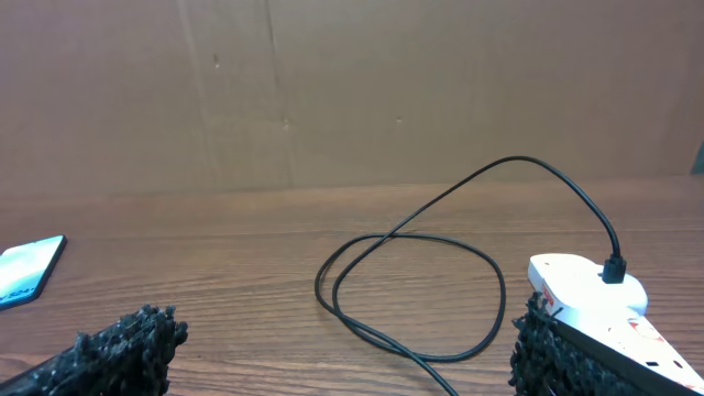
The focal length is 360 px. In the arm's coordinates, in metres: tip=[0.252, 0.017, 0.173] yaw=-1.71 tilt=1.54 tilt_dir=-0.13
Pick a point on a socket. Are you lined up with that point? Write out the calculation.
Socket: pixel (600, 304)
Spot straight below the gripper: below the image
Error right in the image ≈ 0.181 m
Error up in the image ≈ 0.138 m
Image right, in the arm's axes = (cos(yaw), sin(yaw)) = (cos(-1.71), sin(-1.71)) = (-0.139, -0.990)
Image up, in the arm's axes = (-sin(yaw), cos(yaw)) = (0.990, -0.139)
Move = error right * image right + error up * image up = 0.181 * (-0.139, -0.990) + 0.138 * (0.990, -0.139) = (0.111, -0.198) m
New position = tip + move = (0.252, 0.017) + (0.111, -0.198) = (0.363, -0.181) m
Distance to move = sqrt(0.111^2 + (-0.198)^2) = 0.227 m
Lined up (within 0.02 m)? 0.227 >= 0.02, so no
